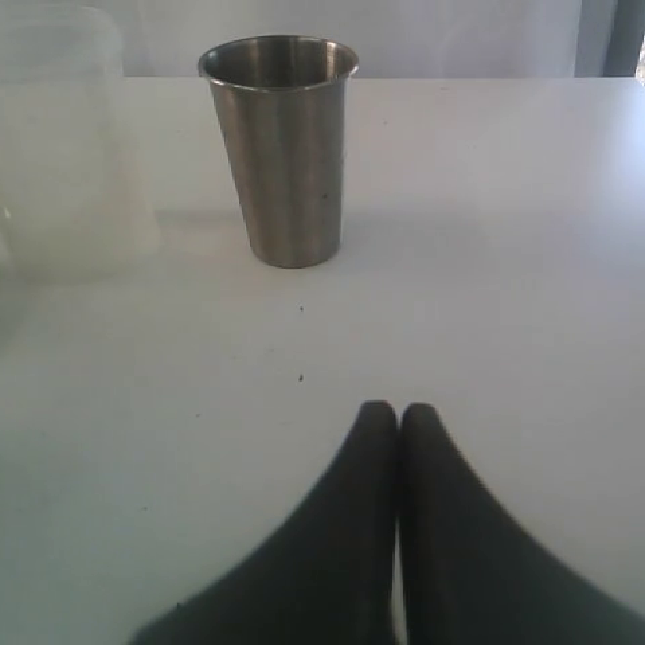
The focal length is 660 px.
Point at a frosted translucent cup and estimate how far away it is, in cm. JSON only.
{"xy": [58, 149], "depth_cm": 36.4}
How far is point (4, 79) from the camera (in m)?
0.335
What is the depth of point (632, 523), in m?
0.278
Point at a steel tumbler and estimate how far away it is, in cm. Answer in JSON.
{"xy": [284, 149], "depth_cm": 36.7}
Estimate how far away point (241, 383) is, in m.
0.345
